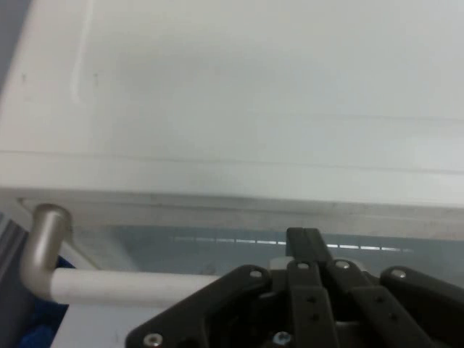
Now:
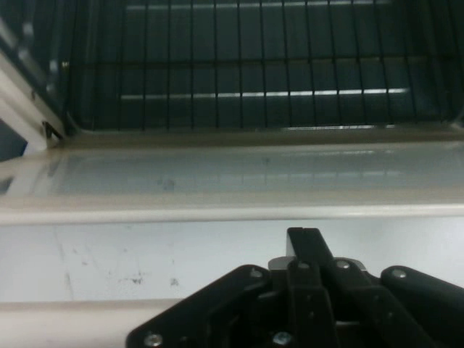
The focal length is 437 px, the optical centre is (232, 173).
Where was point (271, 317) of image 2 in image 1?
moved
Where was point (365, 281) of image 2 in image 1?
on the gripper
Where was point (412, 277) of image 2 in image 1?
on the gripper
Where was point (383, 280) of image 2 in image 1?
on the gripper
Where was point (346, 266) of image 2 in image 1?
on the gripper
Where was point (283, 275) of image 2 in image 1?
on the gripper
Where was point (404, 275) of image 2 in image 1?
on the gripper
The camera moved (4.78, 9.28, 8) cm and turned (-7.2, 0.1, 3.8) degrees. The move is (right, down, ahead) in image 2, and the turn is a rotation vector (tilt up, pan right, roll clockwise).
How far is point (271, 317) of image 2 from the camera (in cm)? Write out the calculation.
In image 1: it moved, so can't triangulate
Depth by eye: about 13.0 cm
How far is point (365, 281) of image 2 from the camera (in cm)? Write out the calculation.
In image 1: it moves with the camera, so can't triangulate
Depth by eye: about 12.7 cm
